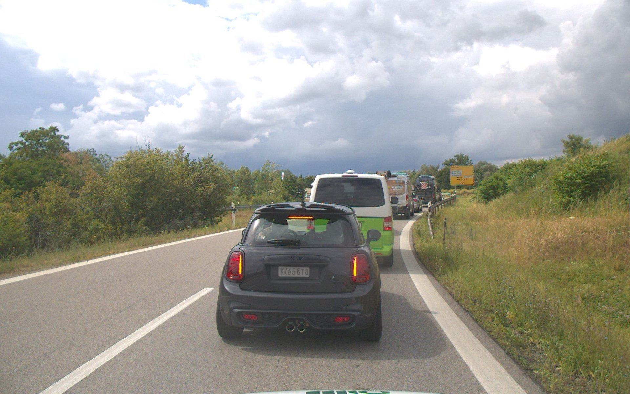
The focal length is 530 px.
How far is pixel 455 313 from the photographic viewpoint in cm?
697

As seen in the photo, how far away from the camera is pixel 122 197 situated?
86.7 feet

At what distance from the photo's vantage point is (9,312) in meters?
6.82

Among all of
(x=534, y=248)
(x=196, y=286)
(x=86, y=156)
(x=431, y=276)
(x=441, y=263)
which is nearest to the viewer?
(x=196, y=286)

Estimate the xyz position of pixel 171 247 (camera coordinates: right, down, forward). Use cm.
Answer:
(-431, 147, 1532)

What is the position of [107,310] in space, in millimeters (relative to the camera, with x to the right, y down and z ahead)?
(-2826, 1470, 7024)

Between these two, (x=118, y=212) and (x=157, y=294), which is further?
(x=118, y=212)

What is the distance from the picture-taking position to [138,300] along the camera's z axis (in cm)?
763

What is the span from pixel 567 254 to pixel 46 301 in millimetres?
10890

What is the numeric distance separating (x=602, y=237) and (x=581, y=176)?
12.9 metres

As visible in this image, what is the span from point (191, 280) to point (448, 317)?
15.6ft

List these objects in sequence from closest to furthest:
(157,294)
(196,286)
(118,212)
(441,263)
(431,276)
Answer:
(157,294)
(196,286)
(431,276)
(441,263)
(118,212)

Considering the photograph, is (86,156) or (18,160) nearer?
(86,156)

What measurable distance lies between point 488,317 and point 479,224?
16.3 meters

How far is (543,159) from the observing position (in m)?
62.0

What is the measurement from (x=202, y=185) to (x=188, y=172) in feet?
6.81

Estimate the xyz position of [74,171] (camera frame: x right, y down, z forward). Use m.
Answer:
(-30.86, -2.69, 66.71)

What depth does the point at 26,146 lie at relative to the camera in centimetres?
6992

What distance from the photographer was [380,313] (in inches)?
204

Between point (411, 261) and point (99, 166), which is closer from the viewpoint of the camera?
point (411, 261)

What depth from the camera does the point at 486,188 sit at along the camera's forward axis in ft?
228

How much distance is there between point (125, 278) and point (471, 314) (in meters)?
6.13

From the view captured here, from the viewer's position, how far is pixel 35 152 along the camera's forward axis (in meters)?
69.5
